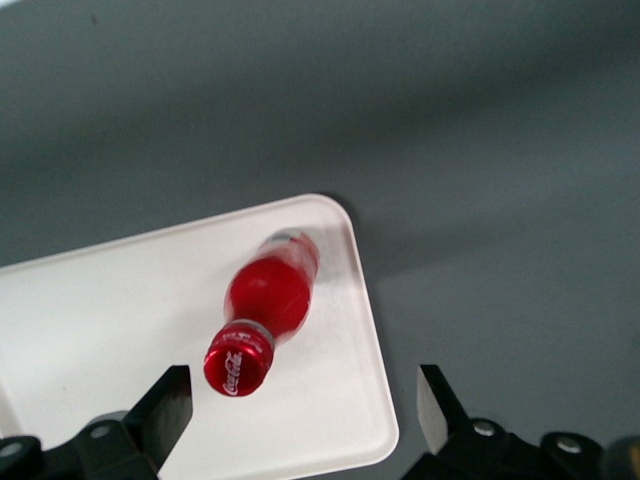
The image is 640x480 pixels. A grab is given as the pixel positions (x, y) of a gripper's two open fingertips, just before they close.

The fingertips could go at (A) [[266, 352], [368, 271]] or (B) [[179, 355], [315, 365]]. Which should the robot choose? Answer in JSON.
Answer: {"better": "B", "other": "finger_hits_object"}

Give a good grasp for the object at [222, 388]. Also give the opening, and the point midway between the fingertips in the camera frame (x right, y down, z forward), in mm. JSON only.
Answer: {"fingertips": [[202, 318], [294, 356]], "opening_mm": 52, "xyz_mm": [-40, 51, 204]}

